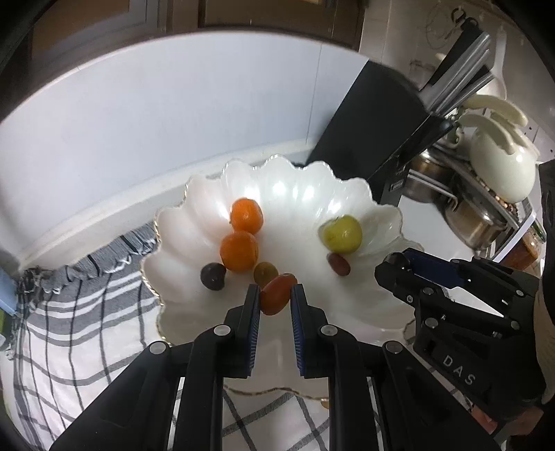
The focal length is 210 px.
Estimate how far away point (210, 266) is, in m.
0.209
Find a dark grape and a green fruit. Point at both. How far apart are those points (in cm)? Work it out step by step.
Dark grape: pixel (212, 276), depth ≈ 20.6 cm
Green fruit: pixel (342, 232), depth ≈ 23.5 cm
Offset in the image plane ≈ 14.6 cm
Depth offset = 23.5 − 20.6 = 2.9 cm
Distance = √(offset in the image plane² + depth offset²) = √(14.6² + 2.9²) = 14.9 cm
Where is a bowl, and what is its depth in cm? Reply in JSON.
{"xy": [377, 214], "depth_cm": 25.0}
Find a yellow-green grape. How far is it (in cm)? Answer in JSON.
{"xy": [265, 272], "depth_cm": 21.2}
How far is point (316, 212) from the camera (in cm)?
29.1
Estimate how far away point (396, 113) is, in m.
0.188
